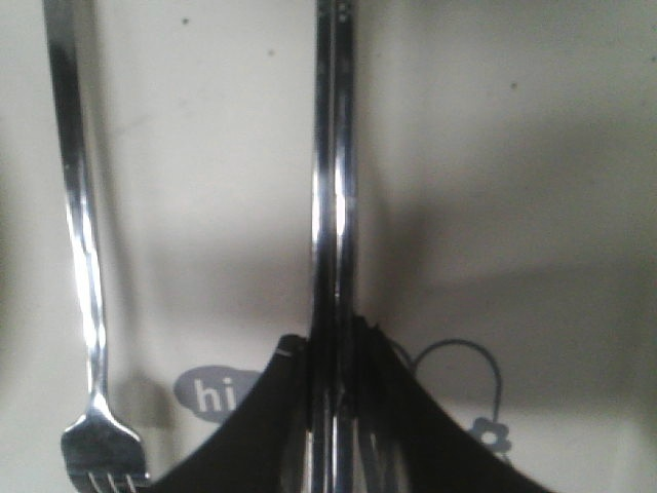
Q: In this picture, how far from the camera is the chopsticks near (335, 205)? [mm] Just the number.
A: 123
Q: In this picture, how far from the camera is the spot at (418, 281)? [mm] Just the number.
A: 128
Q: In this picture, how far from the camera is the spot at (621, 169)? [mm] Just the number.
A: 116
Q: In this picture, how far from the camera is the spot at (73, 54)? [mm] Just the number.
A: 123
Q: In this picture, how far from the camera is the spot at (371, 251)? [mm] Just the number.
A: 128
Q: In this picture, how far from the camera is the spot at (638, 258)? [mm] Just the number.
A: 120
